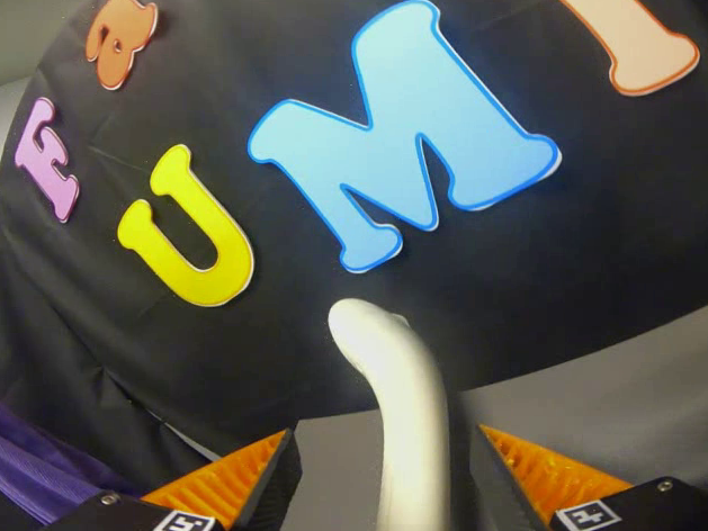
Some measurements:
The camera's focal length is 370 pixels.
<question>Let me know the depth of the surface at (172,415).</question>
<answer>82.8 cm.</answer>
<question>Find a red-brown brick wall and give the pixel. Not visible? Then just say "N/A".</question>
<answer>N/A</answer>
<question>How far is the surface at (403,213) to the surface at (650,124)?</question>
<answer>35.4 cm.</answer>
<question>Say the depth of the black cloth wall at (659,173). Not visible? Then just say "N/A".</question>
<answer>32.7 cm.</answer>
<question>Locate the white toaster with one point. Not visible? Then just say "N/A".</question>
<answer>N/A</answer>
